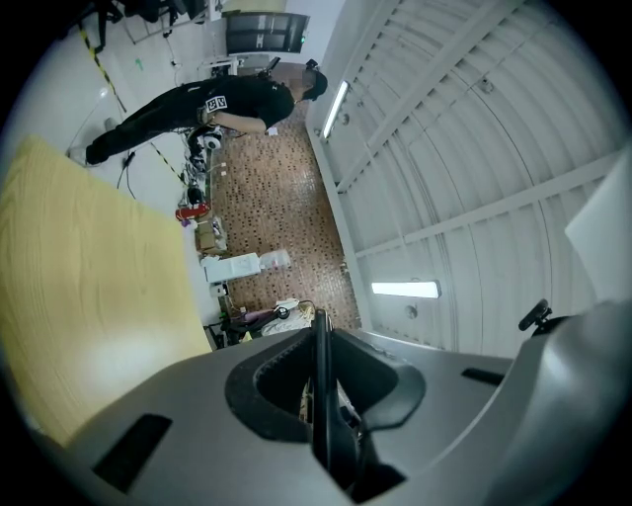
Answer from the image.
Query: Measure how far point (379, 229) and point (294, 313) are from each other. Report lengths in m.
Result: 1.92
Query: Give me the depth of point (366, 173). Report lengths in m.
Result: 2.39
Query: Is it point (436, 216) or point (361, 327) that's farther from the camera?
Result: point (361, 327)
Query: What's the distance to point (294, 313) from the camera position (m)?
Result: 2.05
